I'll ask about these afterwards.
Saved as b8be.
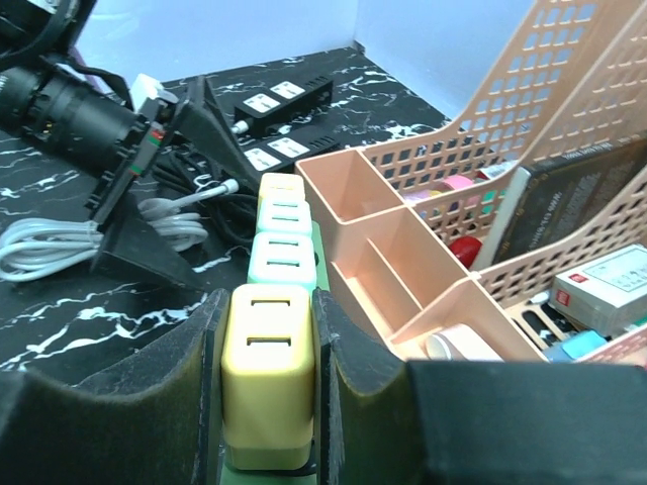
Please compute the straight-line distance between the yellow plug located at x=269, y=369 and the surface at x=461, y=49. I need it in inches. 24.3 inches.
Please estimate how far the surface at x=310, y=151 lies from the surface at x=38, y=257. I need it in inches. 12.3 inches.
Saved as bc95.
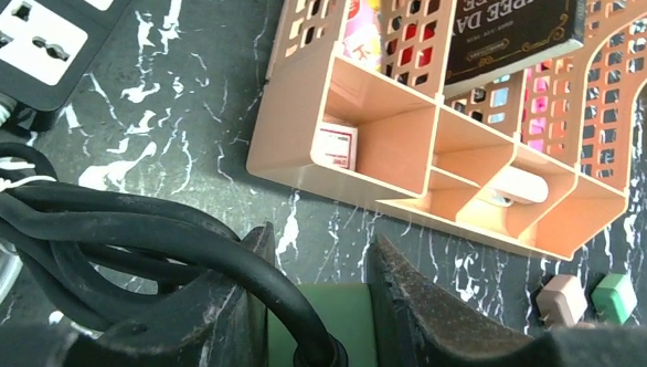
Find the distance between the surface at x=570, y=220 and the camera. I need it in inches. 18.1 inches.
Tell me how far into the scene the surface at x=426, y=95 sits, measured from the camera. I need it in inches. 12.3 inches.
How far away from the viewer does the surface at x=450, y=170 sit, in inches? 15.3 inches.
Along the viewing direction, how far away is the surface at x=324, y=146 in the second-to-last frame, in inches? 21.9 inches.
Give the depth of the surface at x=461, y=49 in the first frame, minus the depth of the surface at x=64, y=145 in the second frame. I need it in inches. 13.5 inches.
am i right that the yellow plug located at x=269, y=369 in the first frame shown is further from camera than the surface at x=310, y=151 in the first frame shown No.
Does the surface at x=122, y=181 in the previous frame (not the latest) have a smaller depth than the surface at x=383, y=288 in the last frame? No.
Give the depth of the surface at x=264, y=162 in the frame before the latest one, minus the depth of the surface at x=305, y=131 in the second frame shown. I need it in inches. 9.4 inches.
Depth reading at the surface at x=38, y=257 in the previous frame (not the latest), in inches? 14.3 inches.
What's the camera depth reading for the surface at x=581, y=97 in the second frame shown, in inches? 15.6 inches.
